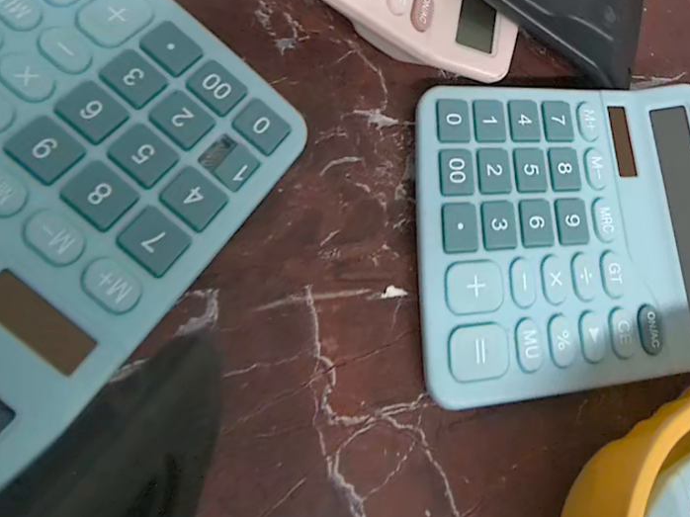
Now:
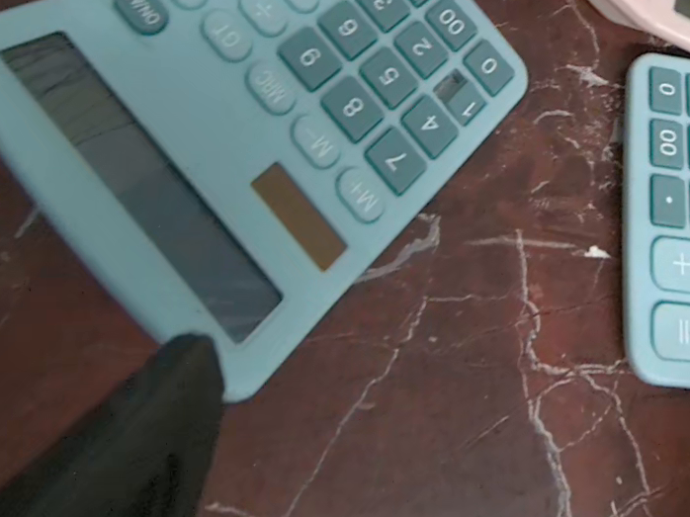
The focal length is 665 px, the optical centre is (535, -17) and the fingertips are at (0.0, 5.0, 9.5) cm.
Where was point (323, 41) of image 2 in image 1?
[61, 128]
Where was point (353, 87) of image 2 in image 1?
[100, 172]
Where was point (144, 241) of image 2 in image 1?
out of view
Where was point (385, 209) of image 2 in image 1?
[142, 294]
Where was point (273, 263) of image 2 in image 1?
[2, 380]
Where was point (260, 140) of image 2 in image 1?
out of view
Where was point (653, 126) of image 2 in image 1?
[442, 156]
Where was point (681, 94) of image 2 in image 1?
[468, 121]
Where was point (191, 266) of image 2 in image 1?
out of view
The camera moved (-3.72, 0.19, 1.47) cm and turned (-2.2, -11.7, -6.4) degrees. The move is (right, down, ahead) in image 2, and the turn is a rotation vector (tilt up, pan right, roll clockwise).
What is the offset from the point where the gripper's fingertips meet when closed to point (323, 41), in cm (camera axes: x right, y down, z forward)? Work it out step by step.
In image 1: (61, 128)
Lens distortion: small
Corrected for the turn = (61, 128) rotated by (2.2, 11.7, 6.4) degrees = (234, 47)
Parallax in x = 234 − 323 = -89 px
Pixels from centre = 234 − 535 = -301 px
Depth = (focal length × move right − pixels from centre × move ahead) ÷ parallax = (665 × (-3.72) − (-301) × 1.47) ÷ (-89) = (-2473.8 − (-442.47)) ÷ (-89) = -2031.33 ÷ (-89) = 22.8 cm
Right of the camera = (x − centre x) × depth ÷ focal length = (323 − 535) × 22.8 ÷ 665 = -7.3 cm
Down from the camera = (y − centre y) × depth ÷ focal length = (41 − (-17)) × 22.8 ÷ 665 = 2.0 cm
Offset = (right, down, depth) − fingertips = (-7.3, 2.0, 22.8) − (0.0, 5.0, 9.5) = (-7.3, -3.0, 13.3) cm
Would closing now pinch that exact spot? no
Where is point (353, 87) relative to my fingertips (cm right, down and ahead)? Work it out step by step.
In image 1: (100, 172)
Lens distortion: small
Corrected for the turn = (100, 172) rotated by (2.2, 11.7, 6.4) degrees = (261, 90)
Parallax in x = 261 − 353 = -92 px
Pixels from centre = 261 − 535 = -274 px
Depth = (focal length × move right − pixels from centre × move ahead) ÷ parallax = (665 × (-3.72) − (-274) × 1.47) ÷ (-92) = (-2473.8 − (-402.78)) ÷ (-92) = -2071.02 ÷ (-92) = 22.5 cm
Right of the camera ≈ -6.1 cm
Down from the camera ≈ 3.3 cm
Offset = (right, down, depth) − fingertips = (-6.1, 3.3, 22.5) − (0.0, 5.0, 9.5) = (-6.1, -1.7, 13.0) cm
Would closing now pinch that exact spot? no
